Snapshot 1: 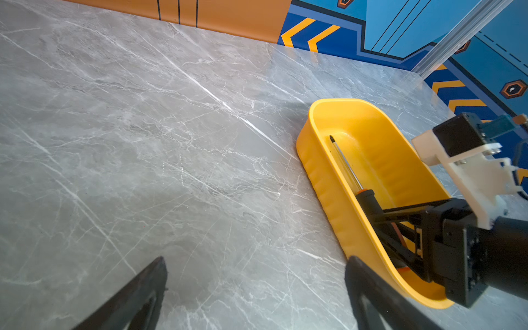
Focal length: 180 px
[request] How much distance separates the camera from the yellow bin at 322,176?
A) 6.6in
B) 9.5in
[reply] B
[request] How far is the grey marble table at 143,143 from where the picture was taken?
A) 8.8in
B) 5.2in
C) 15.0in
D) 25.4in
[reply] A
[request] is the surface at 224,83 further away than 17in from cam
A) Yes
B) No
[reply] B
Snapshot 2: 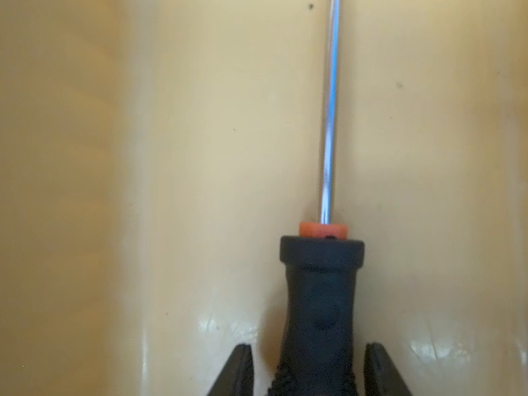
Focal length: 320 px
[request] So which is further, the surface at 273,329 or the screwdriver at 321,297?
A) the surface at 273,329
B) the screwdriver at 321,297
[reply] A
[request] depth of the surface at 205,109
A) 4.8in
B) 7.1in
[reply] A
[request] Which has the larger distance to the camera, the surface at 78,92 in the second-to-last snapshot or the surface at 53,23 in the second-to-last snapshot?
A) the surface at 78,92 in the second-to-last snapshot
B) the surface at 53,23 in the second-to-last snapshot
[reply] B
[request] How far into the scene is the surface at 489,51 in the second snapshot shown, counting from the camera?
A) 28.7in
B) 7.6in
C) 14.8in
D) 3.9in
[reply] D
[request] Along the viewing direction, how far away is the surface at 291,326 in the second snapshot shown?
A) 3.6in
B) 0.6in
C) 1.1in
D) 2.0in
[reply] A
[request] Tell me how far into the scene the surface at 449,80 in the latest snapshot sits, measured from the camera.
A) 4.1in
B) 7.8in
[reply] A
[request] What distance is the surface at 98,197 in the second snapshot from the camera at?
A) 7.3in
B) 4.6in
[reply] B
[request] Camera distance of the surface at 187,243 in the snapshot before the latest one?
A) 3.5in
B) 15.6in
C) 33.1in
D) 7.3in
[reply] D
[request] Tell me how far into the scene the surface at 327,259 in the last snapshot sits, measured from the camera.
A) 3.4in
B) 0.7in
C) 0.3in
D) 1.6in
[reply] A
